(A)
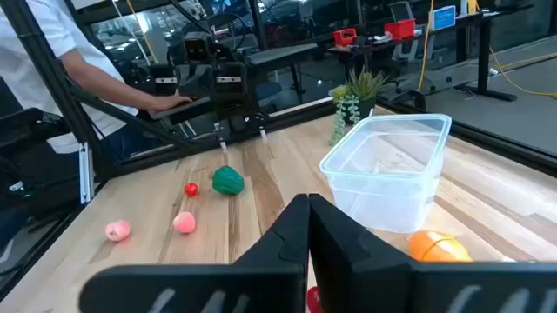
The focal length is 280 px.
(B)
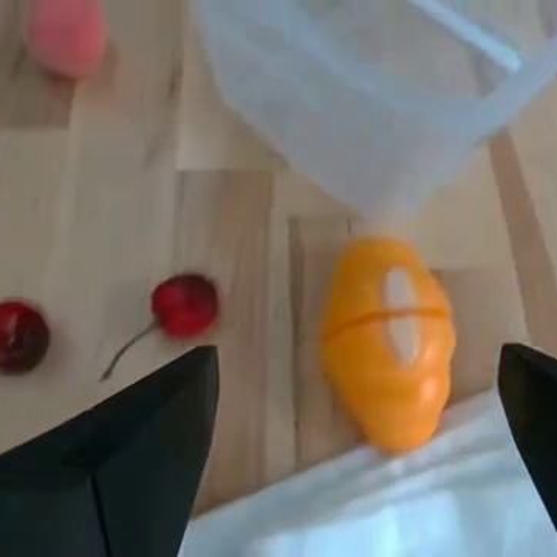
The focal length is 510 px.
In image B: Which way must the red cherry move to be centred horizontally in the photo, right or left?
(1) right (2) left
(1) right

